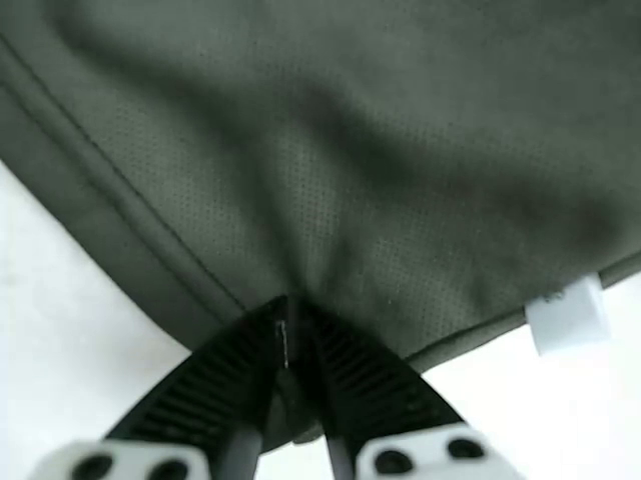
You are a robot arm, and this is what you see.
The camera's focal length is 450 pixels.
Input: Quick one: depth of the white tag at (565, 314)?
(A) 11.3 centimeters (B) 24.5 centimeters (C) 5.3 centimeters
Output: (A) 11.3 centimeters
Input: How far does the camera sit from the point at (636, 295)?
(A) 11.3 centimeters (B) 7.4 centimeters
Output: (A) 11.3 centimeters
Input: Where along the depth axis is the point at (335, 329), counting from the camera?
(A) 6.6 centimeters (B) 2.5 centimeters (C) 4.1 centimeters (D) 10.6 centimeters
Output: (D) 10.6 centimeters
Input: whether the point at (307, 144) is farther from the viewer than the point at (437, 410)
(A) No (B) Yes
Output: (B) Yes
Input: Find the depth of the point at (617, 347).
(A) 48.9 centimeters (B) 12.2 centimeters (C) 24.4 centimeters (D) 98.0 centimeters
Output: (B) 12.2 centimeters
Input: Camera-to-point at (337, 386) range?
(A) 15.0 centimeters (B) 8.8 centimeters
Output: (B) 8.8 centimeters
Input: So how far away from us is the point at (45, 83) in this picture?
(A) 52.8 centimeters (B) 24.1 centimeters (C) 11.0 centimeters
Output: (C) 11.0 centimeters
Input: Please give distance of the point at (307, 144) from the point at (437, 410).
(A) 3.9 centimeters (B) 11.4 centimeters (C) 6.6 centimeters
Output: (C) 6.6 centimeters
